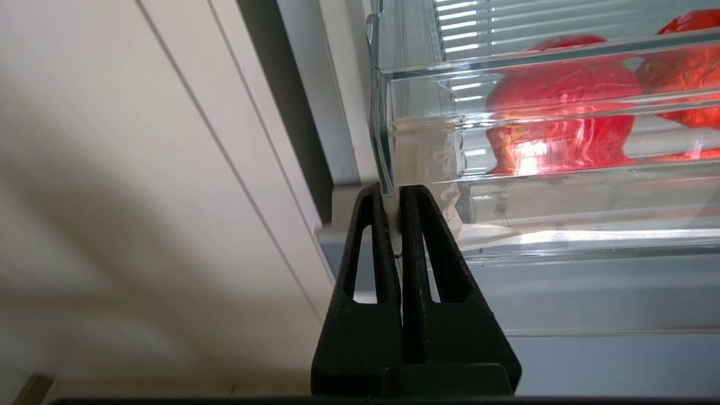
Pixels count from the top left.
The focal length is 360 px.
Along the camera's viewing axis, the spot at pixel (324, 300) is 0.59 m out.
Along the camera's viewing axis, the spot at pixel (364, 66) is 0.27 m out.
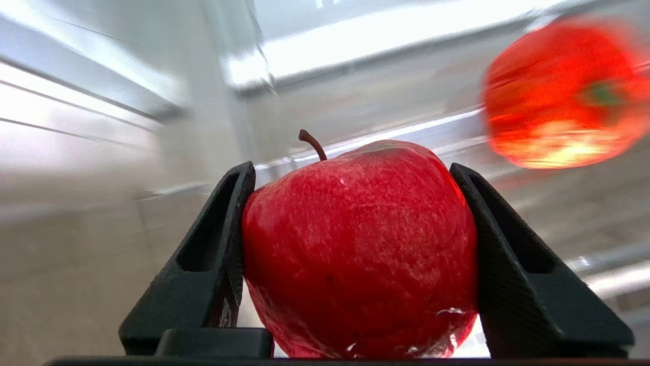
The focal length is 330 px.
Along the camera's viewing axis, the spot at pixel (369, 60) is 0.27 m out.
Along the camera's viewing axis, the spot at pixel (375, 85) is 0.28 m out.
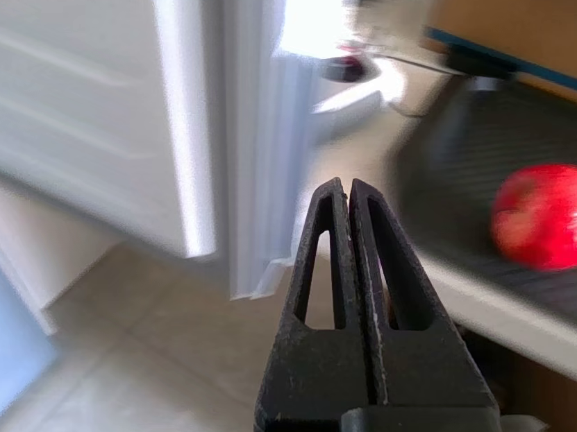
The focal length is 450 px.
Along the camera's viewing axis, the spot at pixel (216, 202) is 0.32 m out.
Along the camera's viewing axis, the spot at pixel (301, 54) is 0.26 m out.
